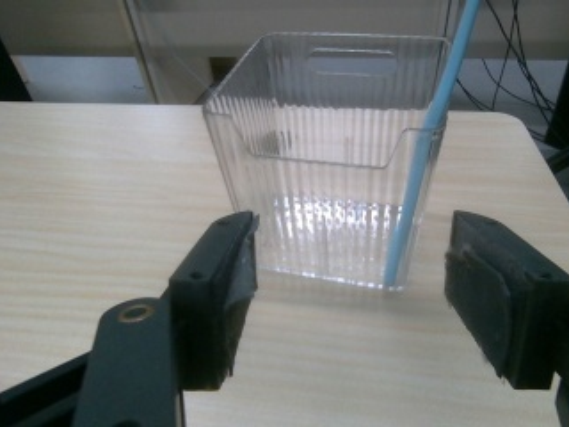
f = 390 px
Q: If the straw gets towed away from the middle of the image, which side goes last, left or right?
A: Left
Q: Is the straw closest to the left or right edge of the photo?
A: Right
